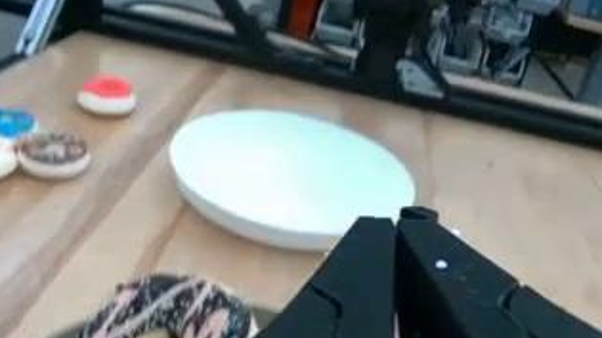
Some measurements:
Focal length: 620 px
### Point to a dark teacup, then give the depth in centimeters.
I don't see any dark teacup in this image.

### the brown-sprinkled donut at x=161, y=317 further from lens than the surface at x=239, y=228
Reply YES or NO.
NO

